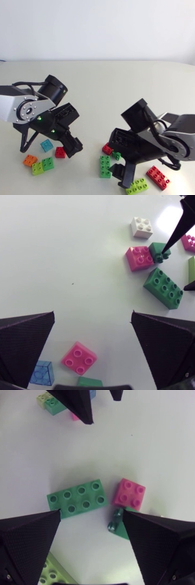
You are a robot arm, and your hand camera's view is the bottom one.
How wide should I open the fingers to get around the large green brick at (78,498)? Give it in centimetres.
around 3.0cm
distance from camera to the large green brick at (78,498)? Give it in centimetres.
around 12.9cm
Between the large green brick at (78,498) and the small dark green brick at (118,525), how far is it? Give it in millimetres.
around 50mm
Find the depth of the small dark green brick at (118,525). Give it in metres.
around 0.113m
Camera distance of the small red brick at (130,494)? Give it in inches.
around 5.3in
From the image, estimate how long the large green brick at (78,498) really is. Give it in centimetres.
around 6.1cm
